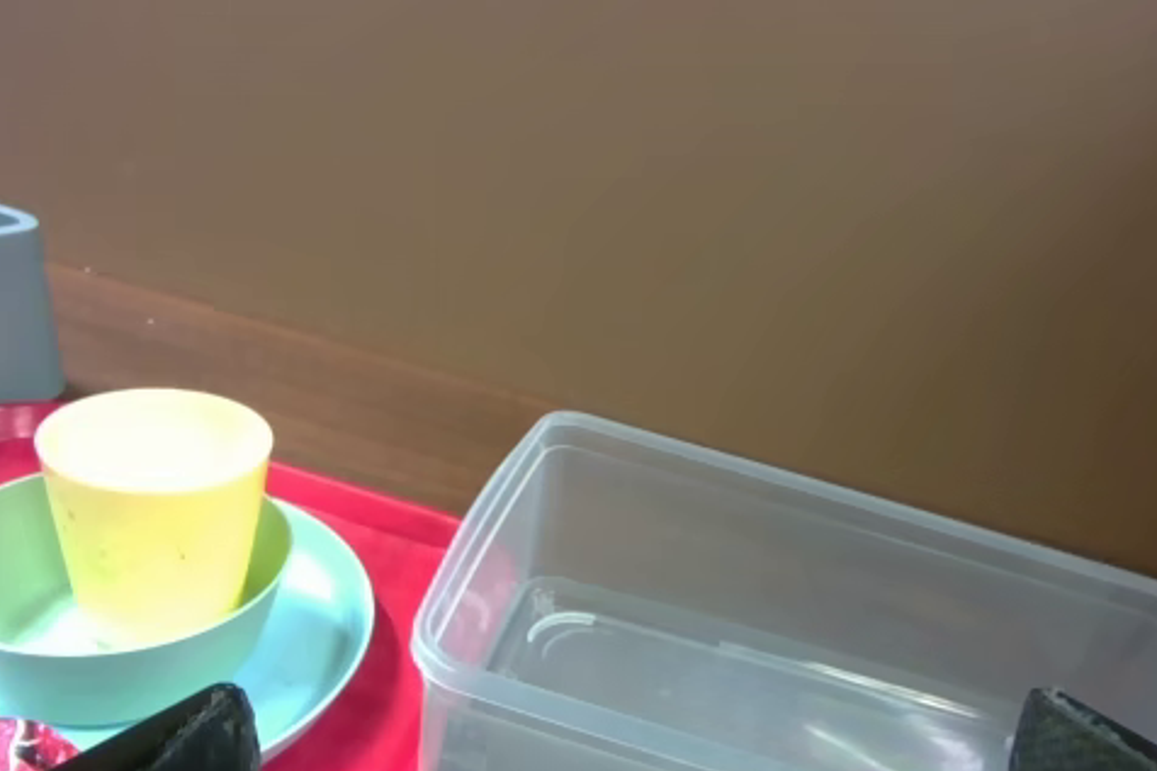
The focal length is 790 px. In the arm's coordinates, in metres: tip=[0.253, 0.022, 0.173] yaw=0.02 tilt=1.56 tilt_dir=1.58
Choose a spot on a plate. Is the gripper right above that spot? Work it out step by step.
Plate: pixel (309, 653)
Going straight down, the gripper lands: below the image
Error right in the image ≈ -0.092 m
Error up in the image ≈ 0.180 m
Image right, in the arm's axes = (cos(yaw), sin(yaw)) = (cos(0.02), sin(0.02)) = (1.000, 0.020)
Image up, in the arm's axes = (-sin(yaw), cos(yaw)) = (-0.020, 1.000)
Move = error right · image right + error up · image up = -0.092 · (1.000, 0.020) + 0.180 · (-0.020, 1.000) = (-0.096, 0.178) m
Target = tip + move = (0.253, 0.022) + (-0.096, 0.178) = (0.157, 0.200) m
Distance to move = √((-0.096)² + 0.178²) = 0.202 m
Lined up (within 0.02 m)? 0.202 ≥ 0.02, so no
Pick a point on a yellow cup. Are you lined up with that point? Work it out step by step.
Yellow cup: pixel (151, 453)
Going straight down, the gripper lands: below the image
Error right in the image ≈ -0.153 m
Error up in the image ≈ 0.178 m
Image right, in the arm's axes = (cos(yaw), sin(yaw)) = (cos(0.02), sin(0.02)) = (1.000, 0.020)
Image up, in the arm's axes = (-sin(yaw), cos(yaw)) = (-0.020, 1.000)
Move = error right · image right + error up · image up = -0.153 · (1.000, 0.020) + 0.178 · (-0.020, 1.000) = (-0.157, 0.175) m
Target = tip + move = (0.253, 0.022) + (-0.157, 0.175) = (0.096, 0.197) m
Distance to move = √((-0.157)² + 0.175²) = 0.235 m
Lined up (within 0.02 m)? 0.235 ≥ 0.02, so no
